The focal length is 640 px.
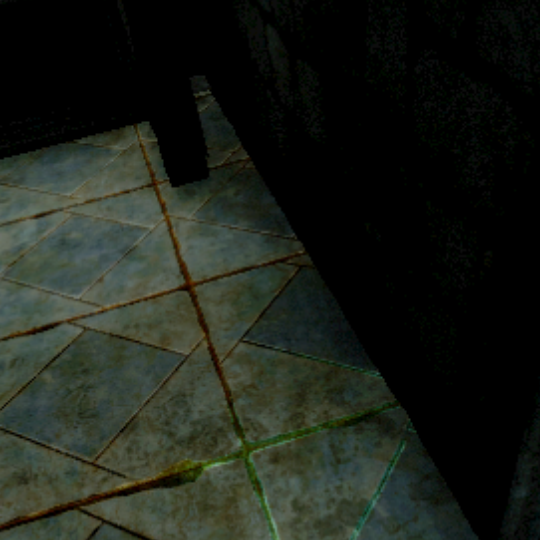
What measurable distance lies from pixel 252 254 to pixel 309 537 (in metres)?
1.81

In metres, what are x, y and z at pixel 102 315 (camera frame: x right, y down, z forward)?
(-0.87, 0.26, 3.33)

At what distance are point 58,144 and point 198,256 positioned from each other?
209 centimetres

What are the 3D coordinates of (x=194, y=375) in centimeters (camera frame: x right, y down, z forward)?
(-35, 49, 287)

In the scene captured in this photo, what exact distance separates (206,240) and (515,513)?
257 centimetres

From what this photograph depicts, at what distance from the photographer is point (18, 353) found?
317 cm

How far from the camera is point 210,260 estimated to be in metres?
3.61

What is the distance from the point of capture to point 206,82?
5549mm

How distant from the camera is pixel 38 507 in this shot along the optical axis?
237cm

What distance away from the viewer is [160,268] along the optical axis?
361 centimetres

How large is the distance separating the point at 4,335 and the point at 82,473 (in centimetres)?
113

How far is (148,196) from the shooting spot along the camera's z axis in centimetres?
429

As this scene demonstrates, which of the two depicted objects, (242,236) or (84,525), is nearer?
(84,525)

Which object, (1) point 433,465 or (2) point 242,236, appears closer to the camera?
(1) point 433,465

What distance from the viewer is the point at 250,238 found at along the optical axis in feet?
12.2

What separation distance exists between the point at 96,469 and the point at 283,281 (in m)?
1.37

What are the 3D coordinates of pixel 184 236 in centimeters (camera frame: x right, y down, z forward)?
(-51, -17, 384)

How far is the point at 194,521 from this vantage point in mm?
2226

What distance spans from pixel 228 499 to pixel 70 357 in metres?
1.22

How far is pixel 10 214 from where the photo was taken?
4.36m

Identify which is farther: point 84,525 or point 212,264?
point 212,264
